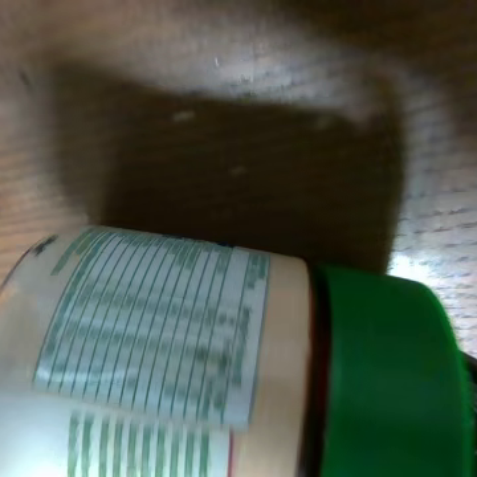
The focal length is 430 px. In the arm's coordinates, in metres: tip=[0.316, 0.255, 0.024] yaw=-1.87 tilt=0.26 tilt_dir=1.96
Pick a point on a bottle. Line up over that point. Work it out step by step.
Bottle: pixel (154, 358)
Where the gripper would land: (229, 284)
Offset right in the image ≈ -0.005 m
Offset up in the image ≈ 0.026 m, after correcting for the viewing angle (in raw pixels, the point is below the landing spot)
Image right, in the arm's axes = (cos(yaw), sin(yaw)) = (cos(-1.87), sin(-1.87)) = (-0.295, -0.956)
Image up, in the arm's axes = (-sin(yaw), cos(yaw)) = (0.956, -0.295)
Move = offset right · image right + offset up · image up = -0.005 · (-0.295, -0.956) + 0.026 · (0.956, -0.295) = (0.026, -0.003) m
Target = tip + move = (0.316, 0.255) + (0.026, -0.003) = (0.342, 0.252) m
Distance to move = √(0.026² + (-0.003)²) = 0.026 m
Lined up already (within 0.02 m)? 0.026 ≥ 0.02, so no
